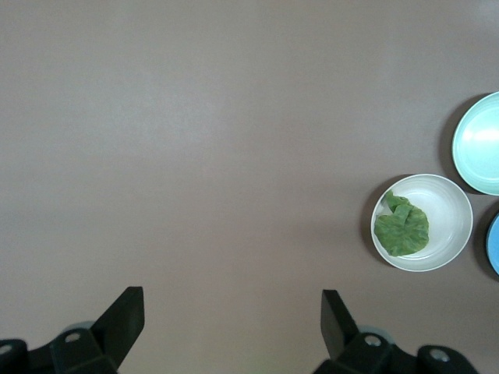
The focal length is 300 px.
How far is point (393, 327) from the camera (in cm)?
64.7
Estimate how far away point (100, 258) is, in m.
0.65
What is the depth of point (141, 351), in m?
0.67
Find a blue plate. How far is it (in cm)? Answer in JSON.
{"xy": [475, 143], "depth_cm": 57.6}
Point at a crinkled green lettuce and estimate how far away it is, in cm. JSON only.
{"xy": [401, 231], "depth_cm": 59.7}
